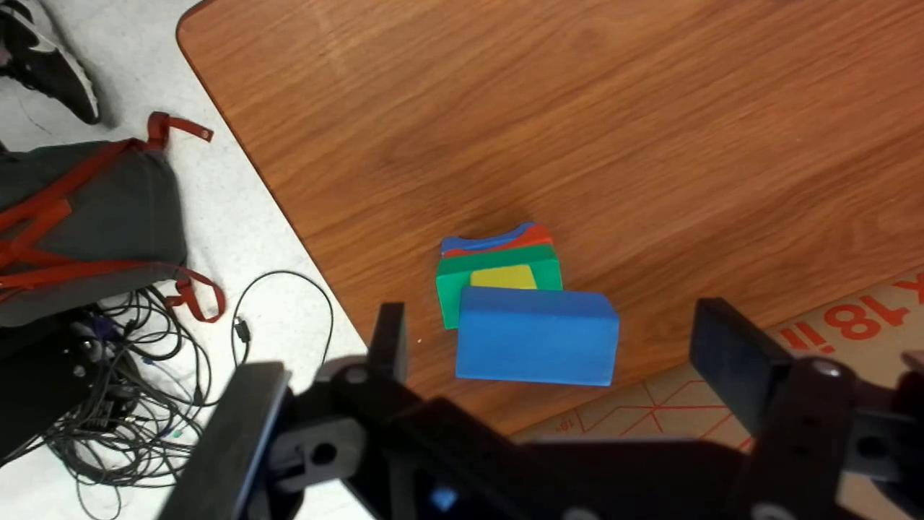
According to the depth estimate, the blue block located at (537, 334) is 20.0 cm from the camera.
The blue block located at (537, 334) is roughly 3.6 cm across.
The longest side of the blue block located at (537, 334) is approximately 5.9 cm.
